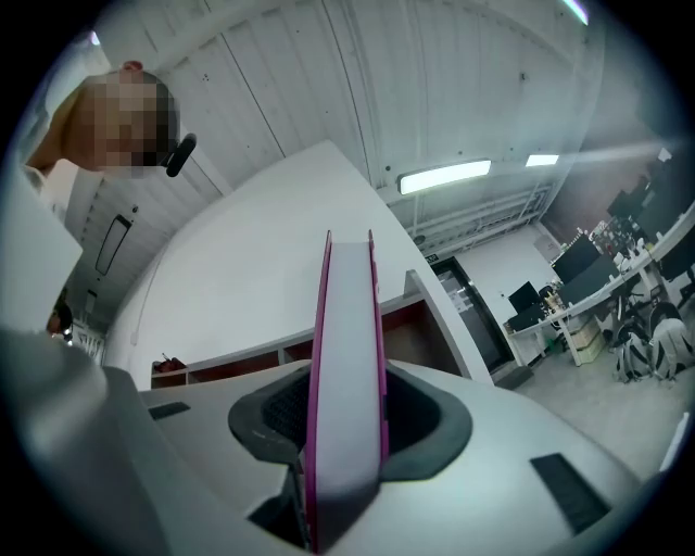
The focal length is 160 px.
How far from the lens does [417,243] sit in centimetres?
234.9

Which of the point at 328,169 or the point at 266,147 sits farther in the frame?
the point at 266,147

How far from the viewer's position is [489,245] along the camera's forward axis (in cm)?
323.4

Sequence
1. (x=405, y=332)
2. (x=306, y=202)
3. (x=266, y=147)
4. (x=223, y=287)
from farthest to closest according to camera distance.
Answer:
(x=266, y=147), (x=306, y=202), (x=223, y=287), (x=405, y=332)

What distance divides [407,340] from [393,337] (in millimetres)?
32

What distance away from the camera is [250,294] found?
1.682 ft

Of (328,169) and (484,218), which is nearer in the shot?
(328,169)

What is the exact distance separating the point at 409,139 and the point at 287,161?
4.178 ft

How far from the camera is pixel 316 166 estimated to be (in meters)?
0.901

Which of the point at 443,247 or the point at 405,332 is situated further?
the point at 443,247

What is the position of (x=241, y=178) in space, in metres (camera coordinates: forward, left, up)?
(1.238, 1.022, 0.947)

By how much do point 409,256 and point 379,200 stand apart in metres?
0.286

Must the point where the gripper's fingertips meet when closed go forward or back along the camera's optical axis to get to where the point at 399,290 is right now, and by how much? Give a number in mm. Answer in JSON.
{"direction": "forward", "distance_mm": 291}

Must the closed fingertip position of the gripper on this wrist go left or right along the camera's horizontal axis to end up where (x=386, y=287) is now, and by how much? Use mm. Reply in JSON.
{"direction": "right", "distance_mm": 99}

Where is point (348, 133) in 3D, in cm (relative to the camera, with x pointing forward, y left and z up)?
(121.7, 1.9, 134.6)

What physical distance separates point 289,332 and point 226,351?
0.250 m

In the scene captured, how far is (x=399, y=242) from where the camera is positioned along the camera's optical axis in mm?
468

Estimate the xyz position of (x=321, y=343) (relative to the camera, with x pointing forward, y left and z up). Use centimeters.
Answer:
(8.6, 1.5, -3.6)

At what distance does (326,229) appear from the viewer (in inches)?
22.41

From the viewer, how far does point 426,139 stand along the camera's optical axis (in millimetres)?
1380

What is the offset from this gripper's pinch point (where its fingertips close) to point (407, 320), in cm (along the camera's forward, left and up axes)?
(21.3, -12.5, -3.3)

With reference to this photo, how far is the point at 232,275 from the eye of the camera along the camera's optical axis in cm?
59.1

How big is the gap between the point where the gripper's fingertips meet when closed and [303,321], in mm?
337

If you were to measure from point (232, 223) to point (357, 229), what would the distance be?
2.623ft

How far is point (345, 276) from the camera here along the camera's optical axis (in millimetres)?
105

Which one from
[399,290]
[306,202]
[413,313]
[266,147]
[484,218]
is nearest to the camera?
[413,313]

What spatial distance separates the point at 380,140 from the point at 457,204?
175.2 centimetres
